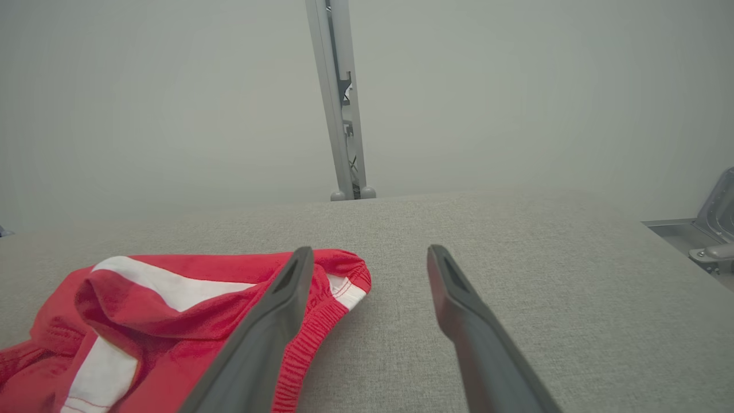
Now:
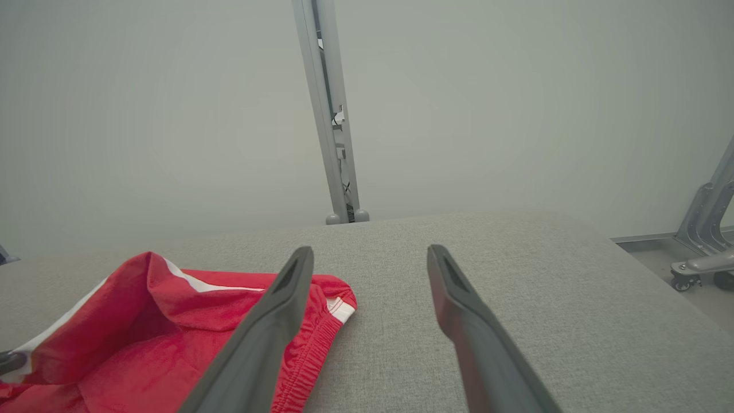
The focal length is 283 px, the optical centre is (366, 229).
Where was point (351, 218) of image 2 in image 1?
[356, 195]
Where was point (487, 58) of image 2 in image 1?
[509, 22]
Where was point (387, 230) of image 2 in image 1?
[399, 207]
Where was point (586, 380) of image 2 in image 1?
[630, 376]
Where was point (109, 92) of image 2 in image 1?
[99, 55]
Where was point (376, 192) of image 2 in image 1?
[384, 169]
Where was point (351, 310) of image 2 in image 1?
[360, 293]
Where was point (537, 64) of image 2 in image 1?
[563, 30]
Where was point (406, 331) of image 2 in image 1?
[425, 317]
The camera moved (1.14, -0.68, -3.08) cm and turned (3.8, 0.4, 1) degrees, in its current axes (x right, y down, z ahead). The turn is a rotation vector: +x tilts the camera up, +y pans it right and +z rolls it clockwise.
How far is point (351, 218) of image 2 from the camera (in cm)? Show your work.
In image 1: (356, 195)
Lens distortion: small
With the camera's turn undone = (356, 195) rotated by (-3.8, -0.4, -1) degrees = (354, 214)
Disparity in y = 214 - 218 = -4 px, too small to triangulate
Estimated depth: about 79.4 cm
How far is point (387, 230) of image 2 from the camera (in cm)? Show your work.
In image 1: (399, 207)
Lens distortion: small
With the camera's turn undone = (399, 207) rotated by (-3.8, -0.4, -1) degrees = (397, 225)
Disparity in x = 397 - 387 = 10 px
Pixels from centre = 397 - 366 = 31 px
Depth = (focal length * move right - pixels from centre * move ahead) / disparity = (283 * 1.14 - 31 * (-3.08)) / 10 = (322.62 - (-95.48)) / 10 = 418.1 / 10 = 41.8 cm
